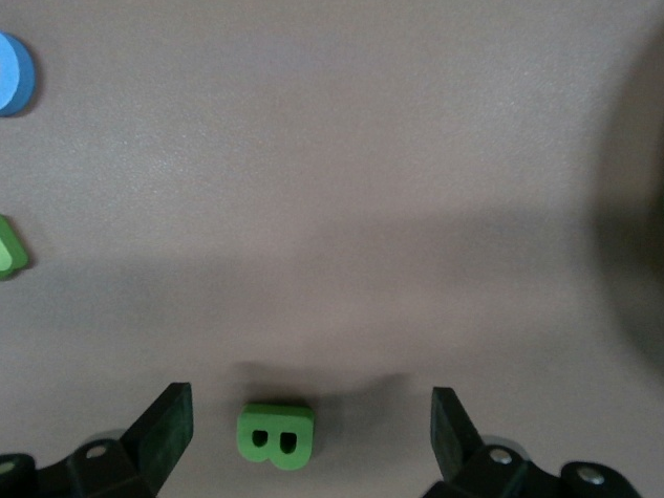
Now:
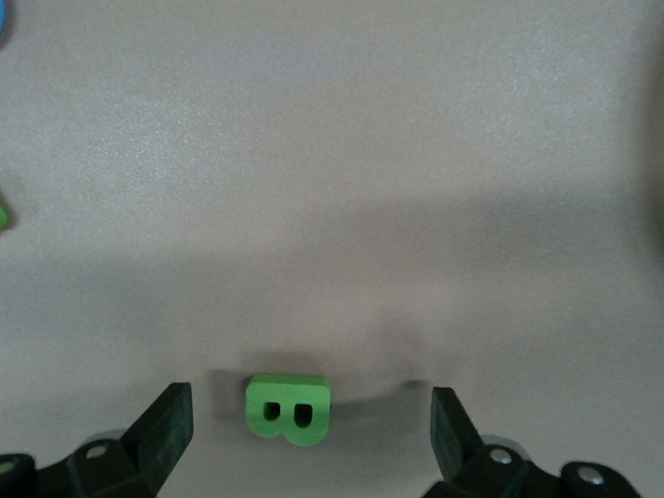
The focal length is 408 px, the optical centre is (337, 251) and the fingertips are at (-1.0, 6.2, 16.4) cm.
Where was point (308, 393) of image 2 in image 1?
[293, 423]
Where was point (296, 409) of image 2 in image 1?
[282, 437]
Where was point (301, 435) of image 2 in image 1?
[286, 460]
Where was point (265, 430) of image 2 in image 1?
[254, 455]
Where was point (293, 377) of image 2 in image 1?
[281, 407]
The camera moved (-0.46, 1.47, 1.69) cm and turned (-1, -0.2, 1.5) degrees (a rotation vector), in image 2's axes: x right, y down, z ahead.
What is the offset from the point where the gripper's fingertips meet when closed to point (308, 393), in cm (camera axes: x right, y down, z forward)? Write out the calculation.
Match in image 1: (293, 423)
Lens distortion: small
With the camera's turn undone = (293, 423) rotated by (1, 0.2, -1.5) degrees = (299, 416)
Shift in y = 416 − 393 = 23 px
Pixels from centre = 416 − 251 = 165 px
Depth = (focal length × move down − pixels from centre × move ahead) / shift = (408 × 1.47 − 165 × 1.69) / 23 = (599.76 − 278.85) / 23 = 320.91 / 23 = 14.0 cm
Right of the camera = (x − centre x) × depth / focal length = (308 − 337) × 14.0 / 408 = -1.0 cm
Down from the camera = (y − centre y) × depth / focal length = (393 − 251) × 14.0 / 408 = 4.9 cm
Offset = (right, down, depth) − fingertips = (-1.0, 4.9, 14.0) − (-1.0, 6.2, 16.4) = (0.0, -1.3, -2.4) cm
Between the fingers? maybe
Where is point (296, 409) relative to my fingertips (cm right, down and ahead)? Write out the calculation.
Match in image 1: (282, 437)
Lens distortion: small
With the camera's turn undone = (282, 437) rotated by (1, 0.2, -1.5) degrees = (289, 430)
Shift in y = 430 − 409 = 21 px
Pixels from centre = 430 − 251 = 179 px
Depth = (focal length × move down − pixels from centre × move ahead) / shift = (408 × 1.47 − 179 × 1.69) / 21 = (599.76 − 302.51) / 21 = 297.25 / 21 = 14.2 cm
Right of the camera = (x − centre x) × depth / focal length = (296 − 337) × 14.2 / 408 = -1.4 cm
Down from the camera = (y − centre y) × depth / focal length = (409 − 251) × 14.2 / 408 = 5.5 cm
Offset = (right, down, depth) − fingertips = (-1.4, 5.5, 14.2) − (-1.0, 6.2, 16.4) = (-0.4, -0.7, -2.2) cm
Between the fingers? yes
